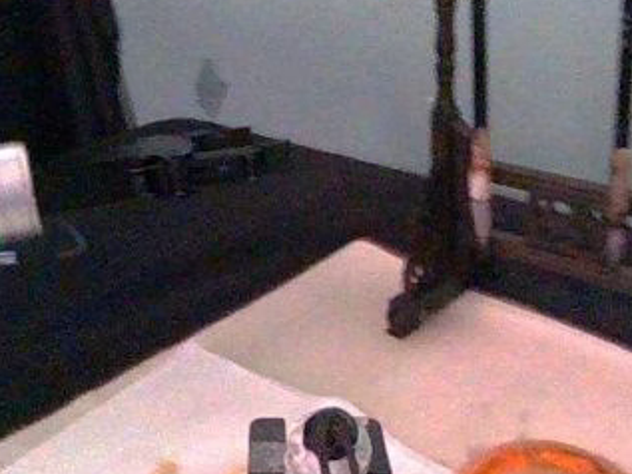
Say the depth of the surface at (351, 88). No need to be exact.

30 inches

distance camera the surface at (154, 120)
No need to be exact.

42 inches

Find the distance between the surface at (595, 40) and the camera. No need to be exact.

22 inches

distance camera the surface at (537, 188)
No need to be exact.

18 inches

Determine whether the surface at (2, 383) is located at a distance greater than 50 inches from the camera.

no

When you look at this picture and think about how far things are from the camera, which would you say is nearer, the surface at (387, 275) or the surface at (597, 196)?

the surface at (597, 196)

